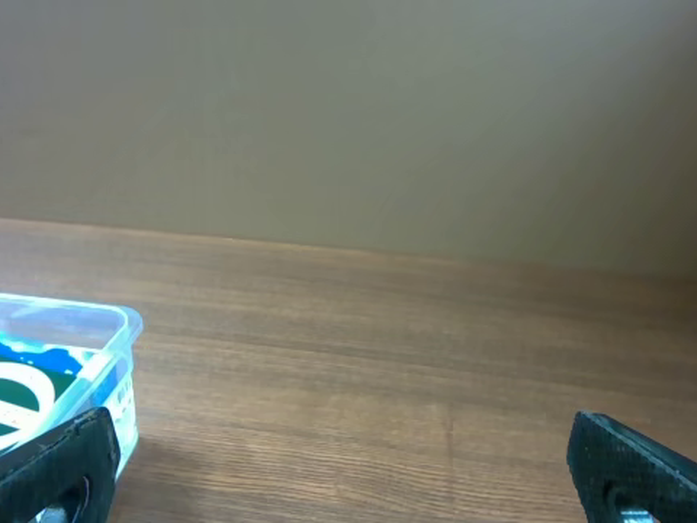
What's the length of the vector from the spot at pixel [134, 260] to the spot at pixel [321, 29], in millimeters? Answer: 349
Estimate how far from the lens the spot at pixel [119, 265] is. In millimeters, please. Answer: 560
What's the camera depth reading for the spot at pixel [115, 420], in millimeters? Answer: 275
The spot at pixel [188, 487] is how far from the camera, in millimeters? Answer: 296
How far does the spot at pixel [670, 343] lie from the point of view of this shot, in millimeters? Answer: 482
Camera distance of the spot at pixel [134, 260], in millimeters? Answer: 574
